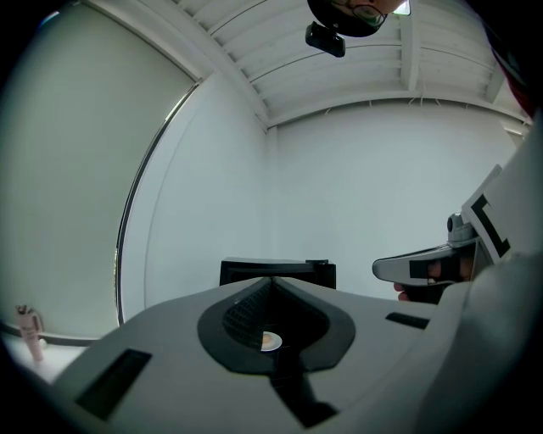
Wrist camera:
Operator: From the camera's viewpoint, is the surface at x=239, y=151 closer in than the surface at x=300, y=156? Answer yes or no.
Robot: yes
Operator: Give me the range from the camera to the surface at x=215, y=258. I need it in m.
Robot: Its depth is about 0.79 meters.
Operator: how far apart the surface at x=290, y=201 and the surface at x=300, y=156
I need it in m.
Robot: I get 0.56 meters.
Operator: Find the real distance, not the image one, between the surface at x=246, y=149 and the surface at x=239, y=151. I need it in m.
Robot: Close to 0.13 meters.
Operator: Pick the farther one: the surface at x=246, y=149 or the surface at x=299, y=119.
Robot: The surface at x=299, y=119, by depth.
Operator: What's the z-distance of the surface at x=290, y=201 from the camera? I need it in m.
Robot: About 1.28 meters.
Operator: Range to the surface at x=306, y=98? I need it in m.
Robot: 1.34 meters or so.
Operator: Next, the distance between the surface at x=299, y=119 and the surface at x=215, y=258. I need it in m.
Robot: They're about 1.97 meters apart.
